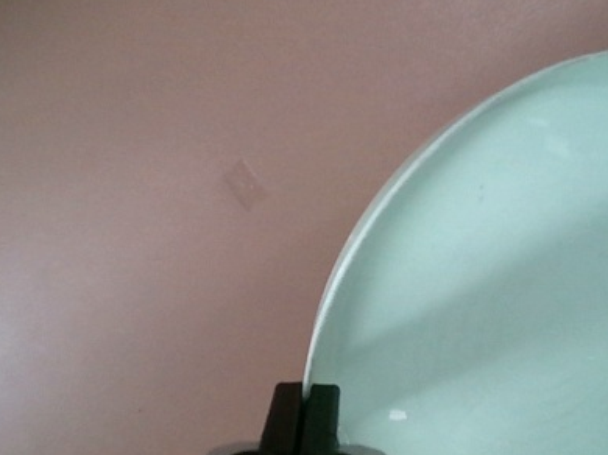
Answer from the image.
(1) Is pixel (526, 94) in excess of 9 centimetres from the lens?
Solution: yes
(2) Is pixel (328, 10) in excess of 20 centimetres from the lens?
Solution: yes
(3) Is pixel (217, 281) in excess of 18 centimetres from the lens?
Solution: yes
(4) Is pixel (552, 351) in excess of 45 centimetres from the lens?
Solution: no
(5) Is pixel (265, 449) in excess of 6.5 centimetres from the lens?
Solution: yes
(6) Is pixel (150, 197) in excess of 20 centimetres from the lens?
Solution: yes
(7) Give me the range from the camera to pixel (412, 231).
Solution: 16 centimetres
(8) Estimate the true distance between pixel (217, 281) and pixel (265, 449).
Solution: 31 centimetres
